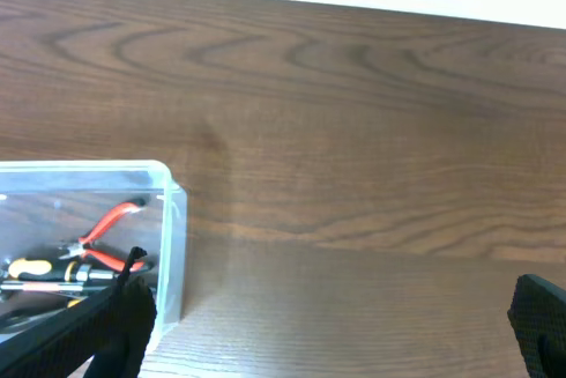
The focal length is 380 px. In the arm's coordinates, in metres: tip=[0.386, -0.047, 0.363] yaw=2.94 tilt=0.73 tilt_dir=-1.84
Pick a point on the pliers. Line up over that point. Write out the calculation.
Pliers: at (80, 249)
Going straight down, the gripper lands at: (312, 287)
Offset right in the image ≈ -0.271 m
Offset up in the image ≈ 0.039 m
Image right, in the arm's axes = (cos(yaw), sin(yaw)) = (cos(2.94), sin(2.94)) = (-0.980, 0.200)
Image up, in the arm's axes = (-sin(yaw), cos(yaw)) = (-0.200, -0.980)
Move = offset right × image right + offset up × image up = -0.271 × (-0.980, 0.200) + 0.039 × (-0.200, -0.980) = (0.258, -0.092) m
New position = tip + move = (0.386, -0.047) + (0.258, -0.092) = (0.644, -0.139) m
Distance to move = √(0.258² + (-0.092)²) = 0.274 m
Lined up before the move (within 0.02 m)? 0.274 ≥ 0.02, so no
